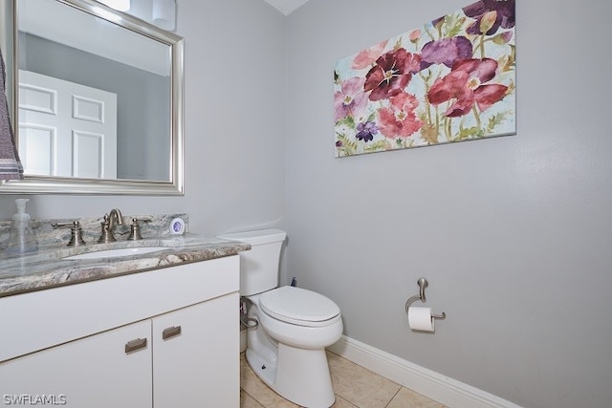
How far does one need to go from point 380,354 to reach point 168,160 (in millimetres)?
1578

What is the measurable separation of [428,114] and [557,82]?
0.47 meters

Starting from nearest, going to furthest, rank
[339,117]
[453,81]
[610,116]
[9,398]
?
[9,398]
[610,116]
[453,81]
[339,117]

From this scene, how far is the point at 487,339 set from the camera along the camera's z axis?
3.92 feet

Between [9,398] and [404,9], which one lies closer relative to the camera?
[9,398]

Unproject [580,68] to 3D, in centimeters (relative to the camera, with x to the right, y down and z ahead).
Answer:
(102, -50, 100)

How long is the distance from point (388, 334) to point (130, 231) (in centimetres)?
144

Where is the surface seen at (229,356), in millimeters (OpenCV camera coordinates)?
(-309, 614, 1078)

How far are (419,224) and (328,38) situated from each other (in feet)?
4.25

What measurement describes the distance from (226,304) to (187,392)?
31 cm

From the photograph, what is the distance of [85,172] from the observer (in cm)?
117

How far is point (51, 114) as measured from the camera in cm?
110

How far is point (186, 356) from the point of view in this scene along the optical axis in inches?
37.4

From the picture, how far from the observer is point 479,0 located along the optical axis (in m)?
1.17

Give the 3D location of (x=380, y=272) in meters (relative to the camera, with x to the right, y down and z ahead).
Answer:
(0.42, 0.39, 1.53)

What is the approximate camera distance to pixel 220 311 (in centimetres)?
104

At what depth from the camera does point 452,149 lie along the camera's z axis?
1.28 meters

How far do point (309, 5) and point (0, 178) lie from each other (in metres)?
1.90

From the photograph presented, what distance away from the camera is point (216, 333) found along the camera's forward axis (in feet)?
3.38

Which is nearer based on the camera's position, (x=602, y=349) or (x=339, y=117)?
(x=602, y=349)

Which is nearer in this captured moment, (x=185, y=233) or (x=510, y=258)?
(x=510, y=258)

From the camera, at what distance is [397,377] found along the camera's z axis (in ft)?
4.75

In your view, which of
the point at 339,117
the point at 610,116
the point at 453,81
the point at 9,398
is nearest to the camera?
the point at 9,398
